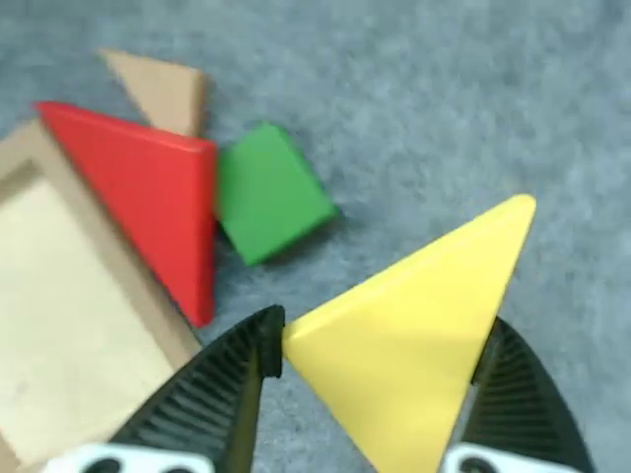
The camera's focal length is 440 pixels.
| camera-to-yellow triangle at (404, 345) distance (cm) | 11.0 |
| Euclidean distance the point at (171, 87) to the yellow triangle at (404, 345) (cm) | 10.4 |
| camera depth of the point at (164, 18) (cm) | 14.2 |
